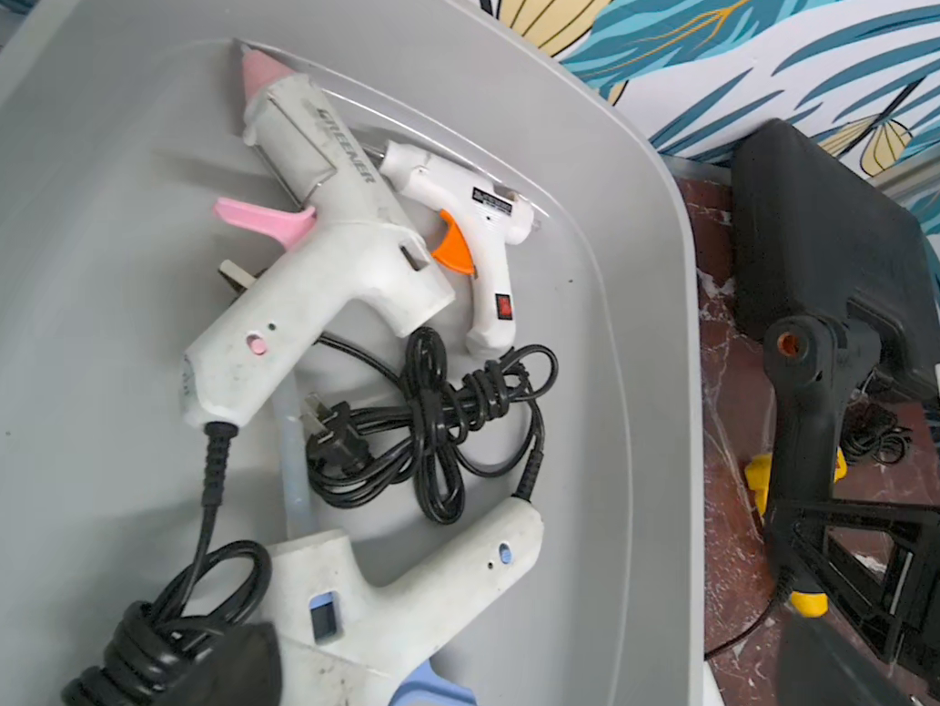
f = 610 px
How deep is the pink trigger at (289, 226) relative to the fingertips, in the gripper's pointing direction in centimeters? 21.9
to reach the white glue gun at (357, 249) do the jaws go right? No
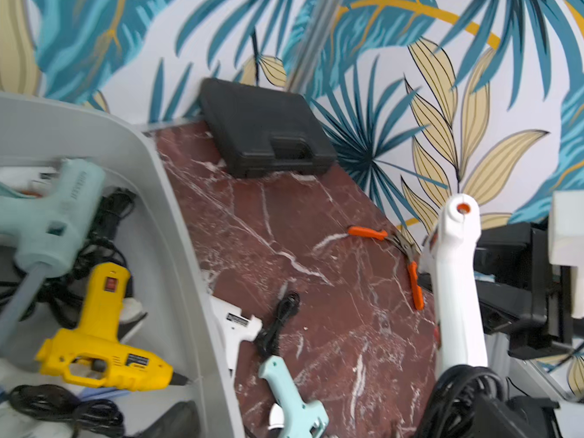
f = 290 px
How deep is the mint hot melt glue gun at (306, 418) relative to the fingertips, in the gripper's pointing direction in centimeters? 17.5
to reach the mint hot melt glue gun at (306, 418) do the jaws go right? No
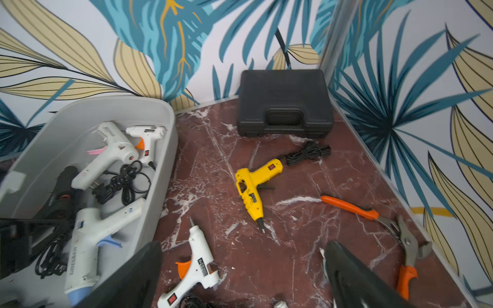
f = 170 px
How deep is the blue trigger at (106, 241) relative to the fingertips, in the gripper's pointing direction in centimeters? 17.0
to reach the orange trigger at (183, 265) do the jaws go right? No
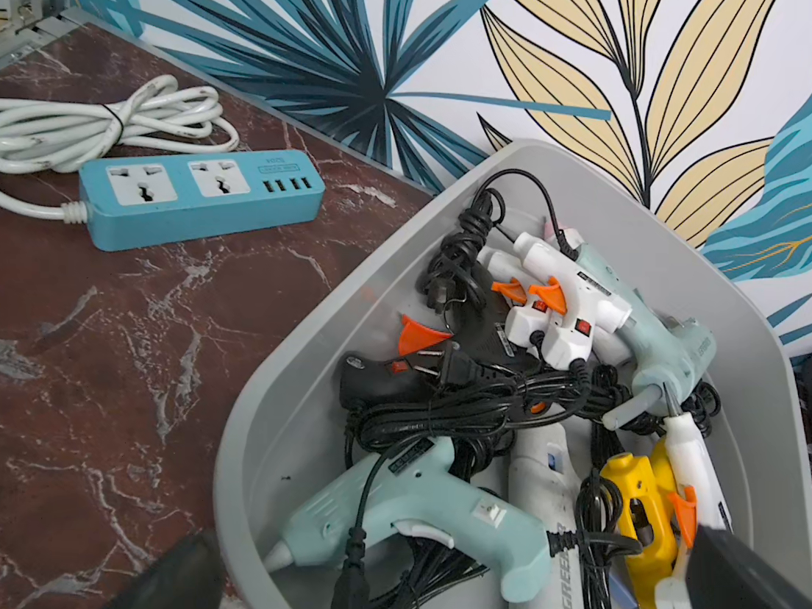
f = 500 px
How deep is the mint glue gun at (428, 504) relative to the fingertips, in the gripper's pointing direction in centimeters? 11.4
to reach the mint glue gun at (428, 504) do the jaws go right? No
